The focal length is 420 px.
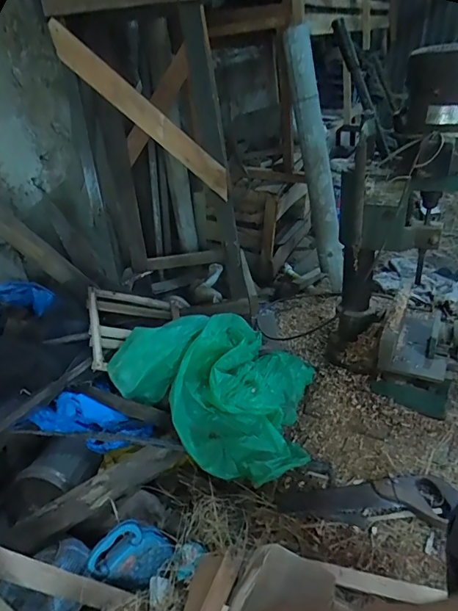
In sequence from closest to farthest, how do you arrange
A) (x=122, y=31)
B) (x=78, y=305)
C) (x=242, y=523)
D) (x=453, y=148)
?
(x=453, y=148), (x=242, y=523), (x=78, y=305), (x=122, y=31)

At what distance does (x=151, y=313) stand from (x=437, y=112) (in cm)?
75.1

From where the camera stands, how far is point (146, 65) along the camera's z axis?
134.3cm

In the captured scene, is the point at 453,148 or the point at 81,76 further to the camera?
the point at 81,76

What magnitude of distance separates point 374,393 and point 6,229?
0.993m

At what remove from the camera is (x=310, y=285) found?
156.8cm

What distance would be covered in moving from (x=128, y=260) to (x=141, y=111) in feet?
2.102

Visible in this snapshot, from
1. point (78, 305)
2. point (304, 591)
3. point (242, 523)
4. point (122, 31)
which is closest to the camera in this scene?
point (304, 591)

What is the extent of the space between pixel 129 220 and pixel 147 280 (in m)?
0.208

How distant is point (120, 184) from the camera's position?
1359mm

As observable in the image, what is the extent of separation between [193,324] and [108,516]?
42.0 centimetres

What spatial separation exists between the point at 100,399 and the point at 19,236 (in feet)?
1.615

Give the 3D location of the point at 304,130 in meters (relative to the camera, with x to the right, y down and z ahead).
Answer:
(0.231, -0.537, 1.296)

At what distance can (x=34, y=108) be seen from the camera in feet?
4.123

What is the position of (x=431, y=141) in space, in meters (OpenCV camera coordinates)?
(0.340, -0.276, 0.709)

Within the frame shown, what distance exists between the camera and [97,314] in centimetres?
102.5

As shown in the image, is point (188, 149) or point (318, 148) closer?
point (188, 149)

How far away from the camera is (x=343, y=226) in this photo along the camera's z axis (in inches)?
35.60

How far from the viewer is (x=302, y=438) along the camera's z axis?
0.977 m

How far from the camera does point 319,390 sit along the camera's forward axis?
106.0 centimetres

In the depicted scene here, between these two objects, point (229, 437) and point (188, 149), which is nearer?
point (229, 437)

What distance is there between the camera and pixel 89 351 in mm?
972

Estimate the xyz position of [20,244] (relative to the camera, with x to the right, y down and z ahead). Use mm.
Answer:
(-547, -159, 1106)
